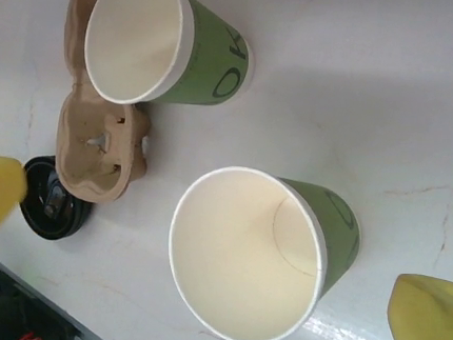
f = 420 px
**which way should the gripper go, right or left, to line up with the brown pulp cup carrier at pixel <100, 132>?**
left

**Gripper fingertips to the inner cup at pixel <133, 39>, straight line: more than 40 centimetres? True or false?**
false

